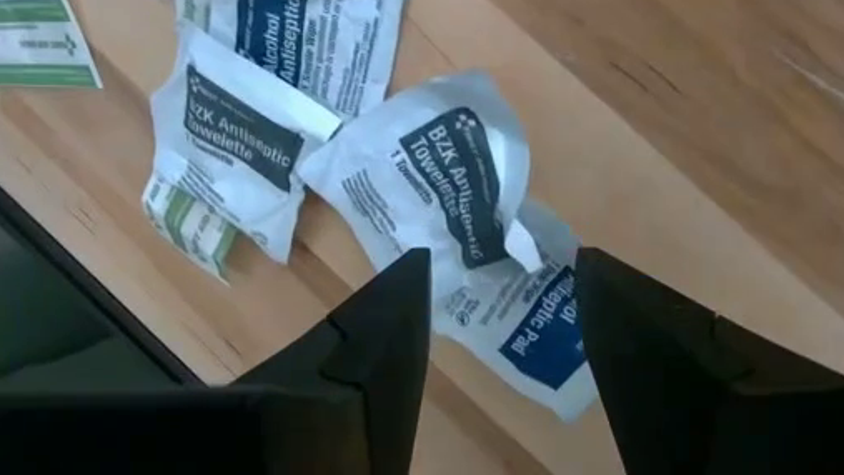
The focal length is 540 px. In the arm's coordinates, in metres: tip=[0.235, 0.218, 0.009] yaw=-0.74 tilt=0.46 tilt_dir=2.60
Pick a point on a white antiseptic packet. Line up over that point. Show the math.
White antiseptic packet: pixel (422, 169)
Spot straight below the gripper: (522, 251)
Offset right in the picture ≈ -0.026 m
Offset up in the picture ≈ 0.012 m
Picture right, in the arm's axes = (cos(yaw), sin(yaw)) = (cos(-0.74), sin(-0.74)) = (0.738, -0.674)
Picture up, in the arm's axes = (-sin(yaw), cos(yaw)) = (0.674, 0.738)
Move = offset right × picture right + offset up × picture up = -0.026 × (0.738, -0.674) + 0.012 × (0.674, 0.738) = (-0.011, 0.026) m
Target = tip + move = (0.235, 0.218) + (-0.011, 0.026) = (0.224, 0.244) m
Length of the move = √((-0.011)² + 0.026²) = 0.028 m
Lined up already (within 0.02 m)? 0.028 ≥ 0.02, so no
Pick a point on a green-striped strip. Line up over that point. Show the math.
Green-striped strip: pixel (22, 9)
Spot straight below the gripper: (522, 251)
Offset right in the picture ≈ -0.164 m
Offset up in the picture ≈ 0.039 m
Picture right, in the arm's axes = (cos(yaw), sin(yaw)) = (cos(-0.74), sin(-0.74)) = (0.738, -0.674)
Picture up, in the arm's axes = (-sin(yaw), cos(yaw)) = (0.674, 0.738)
Move = offset right × picture right + offset up × picture up = -0.164 × (0.738, -0.674) + 0.039 × (0.674, 0.738) = (-0.095, 0.139) m
Target = tip + move = (0.235, 0.218) + (-0.095, 0.139) = (0.140, 0.357) m
Length of the move = √((-0.095)² + 0.139²) = 0.168 m
Lined up already (within 0.02 m)? 0.168 ≥ 0.02, so no
